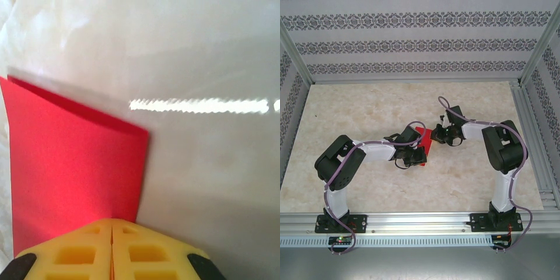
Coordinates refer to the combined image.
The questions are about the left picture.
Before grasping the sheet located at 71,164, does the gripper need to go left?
yes
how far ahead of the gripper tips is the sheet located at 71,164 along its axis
19 millimetres
